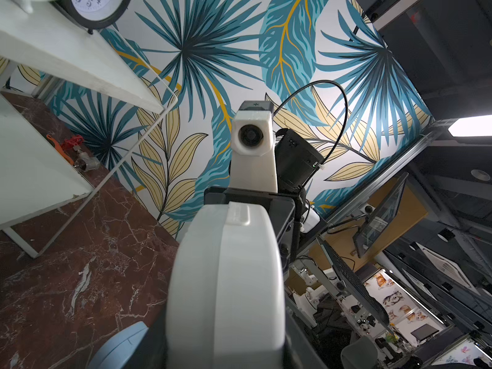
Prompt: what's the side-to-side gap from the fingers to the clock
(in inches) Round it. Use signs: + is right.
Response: -5

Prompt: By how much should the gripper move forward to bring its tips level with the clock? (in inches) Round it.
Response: 9

